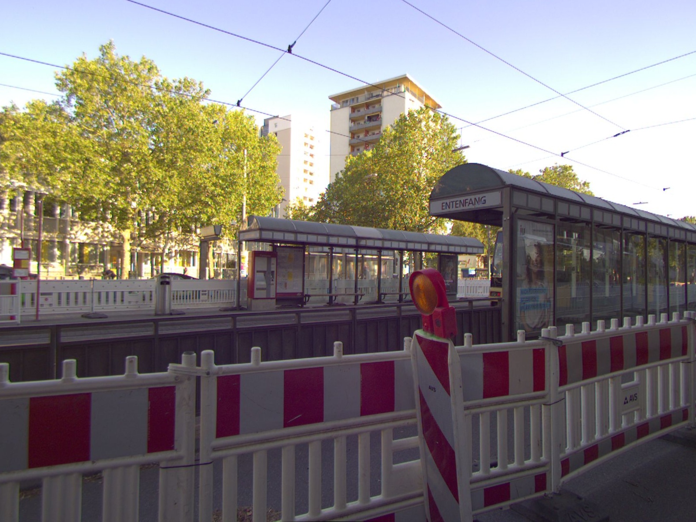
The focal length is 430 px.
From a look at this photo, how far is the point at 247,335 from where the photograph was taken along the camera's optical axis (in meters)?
9.53

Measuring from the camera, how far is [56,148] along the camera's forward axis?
26.5 metres

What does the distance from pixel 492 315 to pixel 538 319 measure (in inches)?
46.4

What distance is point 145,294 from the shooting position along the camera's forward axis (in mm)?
13024

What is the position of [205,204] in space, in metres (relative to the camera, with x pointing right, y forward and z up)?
(-11.20, 33.27, 4.28)

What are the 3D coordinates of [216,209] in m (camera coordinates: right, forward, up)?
(-10.59, 34.11, 3.99)

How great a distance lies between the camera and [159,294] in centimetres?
1241

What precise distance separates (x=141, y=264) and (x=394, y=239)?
3486 centimetres

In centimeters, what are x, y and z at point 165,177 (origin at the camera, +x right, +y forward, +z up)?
(-1234, 2855, 542)

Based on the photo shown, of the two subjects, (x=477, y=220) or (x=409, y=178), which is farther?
(x=409, y=178)

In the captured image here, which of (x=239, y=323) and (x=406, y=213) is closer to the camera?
(x=239, y=323)

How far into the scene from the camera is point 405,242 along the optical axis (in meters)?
17.5

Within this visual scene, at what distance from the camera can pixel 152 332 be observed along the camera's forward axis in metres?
9.81

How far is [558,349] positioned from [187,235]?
47.0 m

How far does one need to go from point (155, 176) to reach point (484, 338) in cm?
3135

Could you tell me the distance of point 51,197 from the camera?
30.5 meters

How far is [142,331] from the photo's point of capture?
9845 mm

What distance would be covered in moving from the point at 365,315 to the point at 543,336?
748 centimetres

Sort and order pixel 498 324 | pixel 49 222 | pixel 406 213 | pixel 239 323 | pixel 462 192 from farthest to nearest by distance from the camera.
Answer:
pixel 406 213
pixel 49 222
pixel 239 323
pixel 462 192
pixel 498 324

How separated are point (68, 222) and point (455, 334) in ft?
133

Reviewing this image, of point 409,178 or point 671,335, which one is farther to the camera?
point 409,178

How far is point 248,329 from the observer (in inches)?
411

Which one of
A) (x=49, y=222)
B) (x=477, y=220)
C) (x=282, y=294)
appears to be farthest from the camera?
(x=49, y=222)
